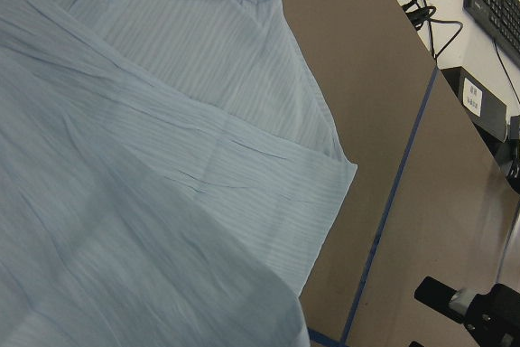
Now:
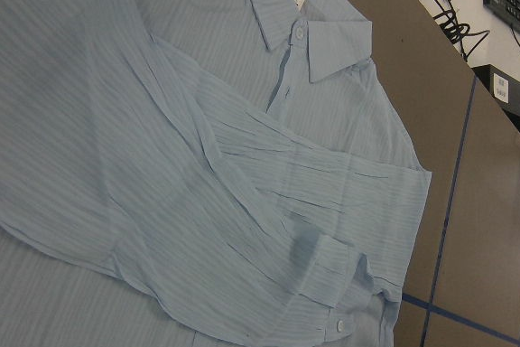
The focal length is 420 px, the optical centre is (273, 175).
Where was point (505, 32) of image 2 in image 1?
[486, 46]
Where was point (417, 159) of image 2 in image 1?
[341, 149]
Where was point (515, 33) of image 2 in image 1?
[499, 51]
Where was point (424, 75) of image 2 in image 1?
[362, 42]
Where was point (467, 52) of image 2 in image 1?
[437, 51]
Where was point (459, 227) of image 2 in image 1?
[396, 248]
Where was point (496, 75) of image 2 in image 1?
[467, 81]
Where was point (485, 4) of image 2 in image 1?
[465, 8]
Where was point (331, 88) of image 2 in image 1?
[204, 11]
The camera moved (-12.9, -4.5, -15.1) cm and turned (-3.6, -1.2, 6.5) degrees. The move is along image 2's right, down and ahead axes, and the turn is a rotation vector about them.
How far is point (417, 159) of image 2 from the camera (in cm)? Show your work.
In image 1: (341, 149)
Lens distortion: small
Without the rotation = (341, 149) rotated by (3.6, 1.2, -6.5) degrees = (346, 114)
Parallax in x = 346 − 417 = -71 px
Pixels from centre = 346 − 273 = 73 px
Depth = (focal length × move right − pixels from centre × move ahead) ÷ parallax = (420 × (-12.9) − 73 × (-15.1)) ÷ (-71) = (-5418 − (-1102.3)) ÷ (-71) = -4315.7 ÷ (-71) = 60.8 cm
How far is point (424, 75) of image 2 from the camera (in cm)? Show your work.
In image 1: (362, 42)
Lens distortion: small
Without the rotation = (362, 42) rotated by (3.6, 1.2, -6.5) degrees = (356, 2)
Parallax in y = 2 − 75 = -73 px
Pixels from centre = 2 − 175 = -173 px
Depth = (focal length × move down − pixels from centre × move ahead) ÷ parallax = (420 × (-4.5) − (-173) × (-15.1)) ÷ (-73) = (-1890 − 2612.3) ÷ (-73) = -4502.3 ÷ (-73) = 61.7 cm
